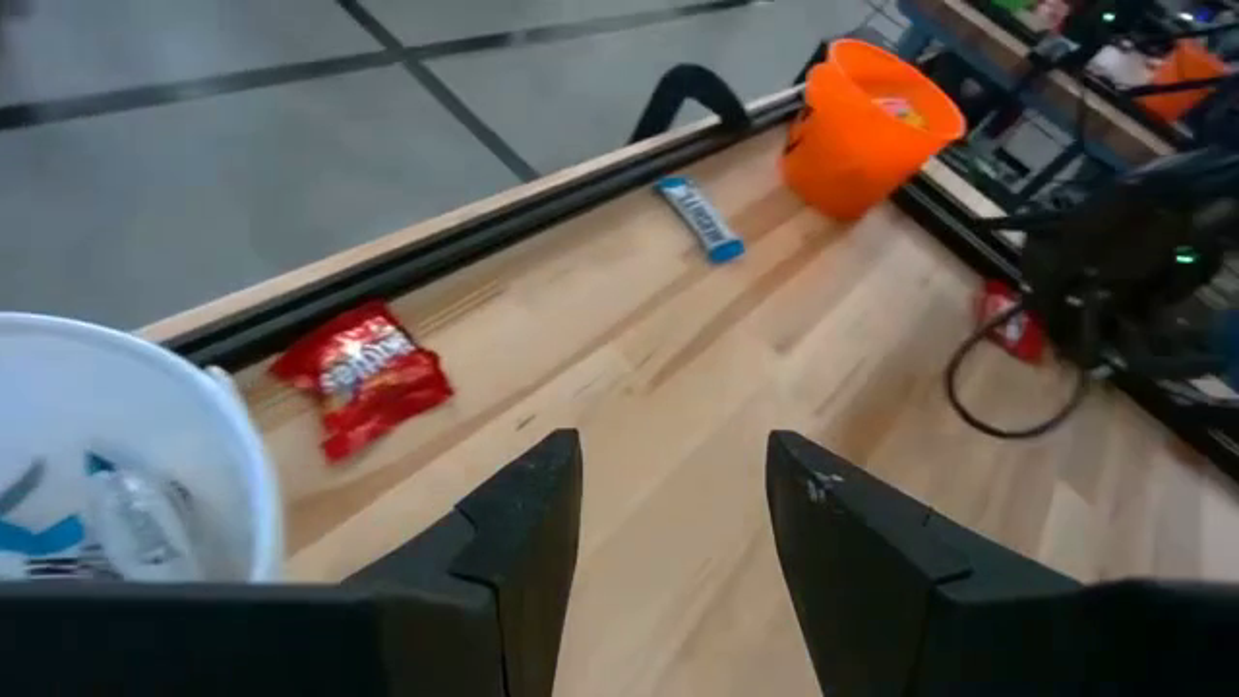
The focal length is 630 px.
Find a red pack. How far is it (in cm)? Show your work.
Pixel: (361, 378)
Endpoints: (326, 321), (394, 427)
Size in pixels = sqrt((394 - 326)**2 + (427 - 321)**2) = 126 px
True size ~ 6.8 cm
Depth = focal length * true size / size in pixels = 630 * 6.8 / 126 = 34.0 cm
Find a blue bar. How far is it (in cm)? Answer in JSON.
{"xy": [699, 219], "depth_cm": 51.1}
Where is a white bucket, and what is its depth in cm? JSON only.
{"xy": [119, 483], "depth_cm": 21.3}
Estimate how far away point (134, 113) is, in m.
1.479
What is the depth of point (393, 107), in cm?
184.8
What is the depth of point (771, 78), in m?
3.005
